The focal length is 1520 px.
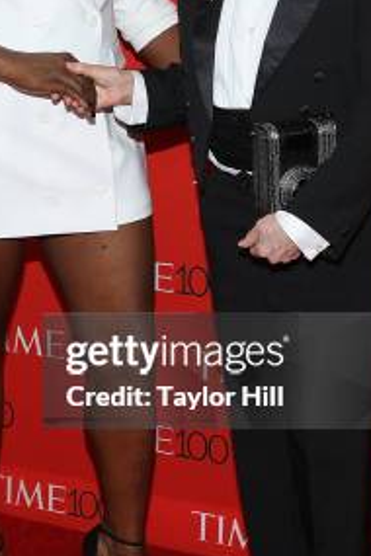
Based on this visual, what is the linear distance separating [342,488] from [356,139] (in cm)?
60

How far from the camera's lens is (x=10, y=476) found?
3608 millimetres

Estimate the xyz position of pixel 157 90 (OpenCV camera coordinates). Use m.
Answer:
(-0.05, -0.33, 2.67)

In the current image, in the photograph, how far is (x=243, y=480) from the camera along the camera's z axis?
272 centimetres

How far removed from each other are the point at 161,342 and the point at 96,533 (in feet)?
1.51

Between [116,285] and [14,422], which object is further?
[14,422]

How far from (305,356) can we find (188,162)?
82 centimetres

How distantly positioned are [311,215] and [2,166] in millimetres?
653

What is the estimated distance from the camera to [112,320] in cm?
288

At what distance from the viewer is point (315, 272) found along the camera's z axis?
2461 mm

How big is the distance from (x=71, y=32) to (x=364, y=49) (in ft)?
1.98

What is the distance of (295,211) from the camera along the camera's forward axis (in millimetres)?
2343

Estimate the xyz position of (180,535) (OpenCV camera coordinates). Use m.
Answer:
(-0.01, 0.57, 3.45)

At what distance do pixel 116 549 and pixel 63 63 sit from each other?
99cm

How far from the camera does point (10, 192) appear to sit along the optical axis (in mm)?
2733

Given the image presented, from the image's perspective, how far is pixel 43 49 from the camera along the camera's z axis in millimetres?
2667

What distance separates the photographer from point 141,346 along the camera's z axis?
2937 mm

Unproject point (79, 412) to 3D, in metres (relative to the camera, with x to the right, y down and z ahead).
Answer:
(-0.24, 0.31, 3.49)

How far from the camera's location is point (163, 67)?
2.90m

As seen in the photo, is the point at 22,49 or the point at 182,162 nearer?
the point at 22,49
